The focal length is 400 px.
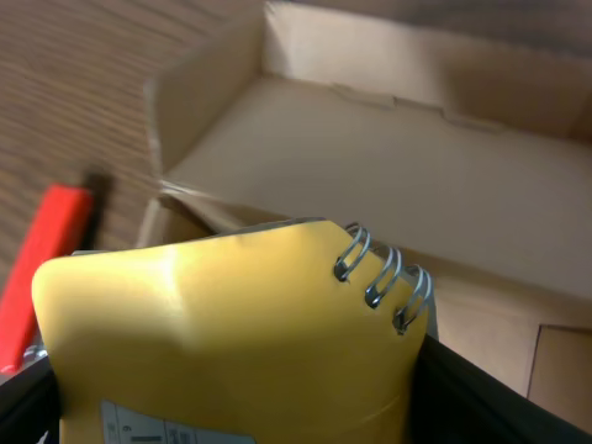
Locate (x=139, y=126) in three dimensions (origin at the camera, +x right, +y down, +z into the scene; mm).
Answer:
(-100, -61, 248)

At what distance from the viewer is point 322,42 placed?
221 mm

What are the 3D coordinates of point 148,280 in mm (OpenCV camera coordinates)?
(-26, 10, 67)

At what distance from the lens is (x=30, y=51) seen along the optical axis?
0.845 ft

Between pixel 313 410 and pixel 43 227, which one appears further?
pixel 43 227

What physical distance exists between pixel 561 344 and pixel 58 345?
247 millimetres

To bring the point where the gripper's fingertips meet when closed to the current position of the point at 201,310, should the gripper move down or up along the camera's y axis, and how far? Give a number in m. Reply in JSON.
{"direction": "up", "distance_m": 0.019}

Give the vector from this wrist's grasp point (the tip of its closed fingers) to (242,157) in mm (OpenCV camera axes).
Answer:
(-12, -61, 66)

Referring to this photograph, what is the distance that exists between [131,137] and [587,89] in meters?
0.26

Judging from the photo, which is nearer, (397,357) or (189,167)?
(397,357)

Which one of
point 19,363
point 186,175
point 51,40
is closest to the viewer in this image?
point 186,175

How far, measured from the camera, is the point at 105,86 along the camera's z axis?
0.829 ft

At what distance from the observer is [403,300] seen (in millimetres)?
79

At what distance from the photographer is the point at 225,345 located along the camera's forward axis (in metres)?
0.07

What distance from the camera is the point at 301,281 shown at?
0.07 metres

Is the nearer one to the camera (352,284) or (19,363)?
(352,284)

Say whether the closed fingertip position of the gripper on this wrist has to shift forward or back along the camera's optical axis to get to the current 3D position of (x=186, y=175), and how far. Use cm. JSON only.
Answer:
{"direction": "forward", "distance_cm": 5.1}

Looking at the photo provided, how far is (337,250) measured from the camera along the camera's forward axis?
0.07 metres

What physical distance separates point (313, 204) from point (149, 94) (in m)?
0.07

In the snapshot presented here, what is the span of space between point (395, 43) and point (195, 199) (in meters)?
0.15

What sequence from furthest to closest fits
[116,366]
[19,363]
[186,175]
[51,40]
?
[51,40] > [19,363] > [186,175] > [116,366]

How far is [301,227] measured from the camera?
72 millimetres

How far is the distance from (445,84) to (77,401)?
0.23 m

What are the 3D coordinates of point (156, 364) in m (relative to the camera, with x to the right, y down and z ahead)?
(-0.025, 0.025, 0.069)

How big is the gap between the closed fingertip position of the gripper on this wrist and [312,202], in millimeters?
68

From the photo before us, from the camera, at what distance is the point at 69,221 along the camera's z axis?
0.21m

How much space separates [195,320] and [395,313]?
3.8cm
